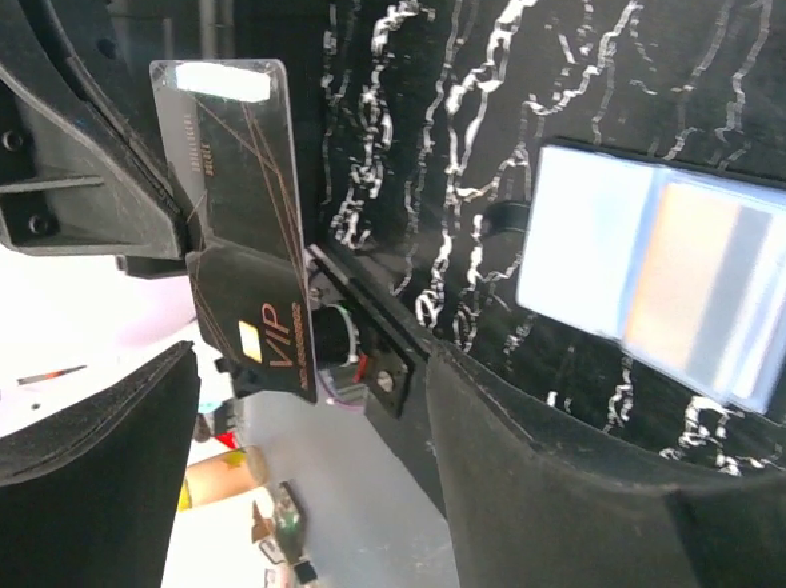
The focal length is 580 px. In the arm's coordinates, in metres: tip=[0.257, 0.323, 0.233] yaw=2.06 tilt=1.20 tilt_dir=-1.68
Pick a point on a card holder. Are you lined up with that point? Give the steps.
Card holder: pixel (689, 260)
Going straight down, the gripper lands at: (311, 348)
Gap right in the image ≈ -0.029 m, ignoring height (the point only appears right of the landing spot because of the viewpoint)
Gap up in the image ≈ -0.013 m, ignoring height (the point only appears above the landing spot because of the viewpoint)
Image right, in the arm's axes = (cos(yaw), sin(yaw)) = (cos(2.06), sin(2.06)) = (-0.470, 0.883)
Image up, in the arm's axes = (-sin(yaw), cos(yaw)) = (-0.883, -0.470)
Move = gap right × image right + gap up × image up = -0.029 × (-0.470, 0.883) + (-0.013) × (-0.883, -0.470) = (0.025, -0.019) m
New position = tip + move = (0.257, 0.323) + (0.025, -0.019) = (0.282, 0.304) m
Length of the move = √(0.025² + (-0.019)²) = 0.031 m
Lined up (within 0.02 m)? 0.031 ≥ 0.02, so no
